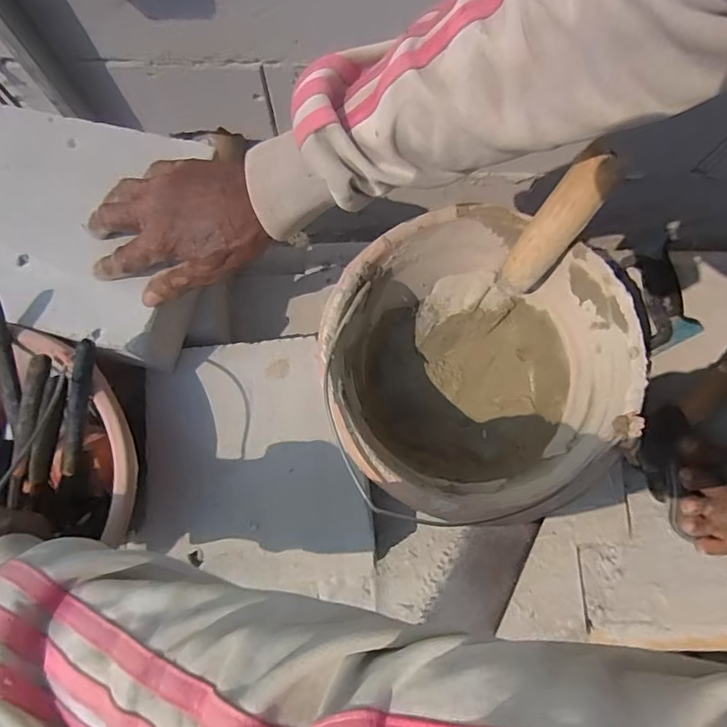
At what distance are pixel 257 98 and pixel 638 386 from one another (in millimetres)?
543

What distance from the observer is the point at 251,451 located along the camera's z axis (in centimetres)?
47.1

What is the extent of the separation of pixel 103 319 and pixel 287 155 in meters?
0.208

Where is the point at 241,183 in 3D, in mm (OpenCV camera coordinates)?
(-87, -127, 361)

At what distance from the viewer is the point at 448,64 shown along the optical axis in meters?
0.287

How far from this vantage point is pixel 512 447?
1.681 ft

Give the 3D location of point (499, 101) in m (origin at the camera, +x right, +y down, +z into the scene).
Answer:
(0.075, -0.145, 0.287)

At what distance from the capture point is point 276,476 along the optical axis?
1.538ft

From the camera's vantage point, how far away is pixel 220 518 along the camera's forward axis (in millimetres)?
459

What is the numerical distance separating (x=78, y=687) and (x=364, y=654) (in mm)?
137

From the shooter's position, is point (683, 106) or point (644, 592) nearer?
point (683, 106)

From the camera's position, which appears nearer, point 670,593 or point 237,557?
point 237,557

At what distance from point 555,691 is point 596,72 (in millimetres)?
279

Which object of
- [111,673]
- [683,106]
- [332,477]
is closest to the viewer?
[111,673]

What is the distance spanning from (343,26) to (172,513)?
1.687ft

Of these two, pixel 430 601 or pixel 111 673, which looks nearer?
pixel 111 673

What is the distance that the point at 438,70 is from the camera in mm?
290

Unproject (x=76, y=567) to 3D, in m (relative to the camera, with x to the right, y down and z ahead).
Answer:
(-0.152, 0.108, 0.270)

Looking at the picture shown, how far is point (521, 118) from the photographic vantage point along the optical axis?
0.293 metres

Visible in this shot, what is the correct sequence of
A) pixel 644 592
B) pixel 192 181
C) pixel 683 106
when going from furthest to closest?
1. pixel 644 592
2. pixel 192 181
3. pixel 683 106

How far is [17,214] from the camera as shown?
0.445 metres

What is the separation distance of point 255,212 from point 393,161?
0.101m

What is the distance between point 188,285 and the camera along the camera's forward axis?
0.395 m
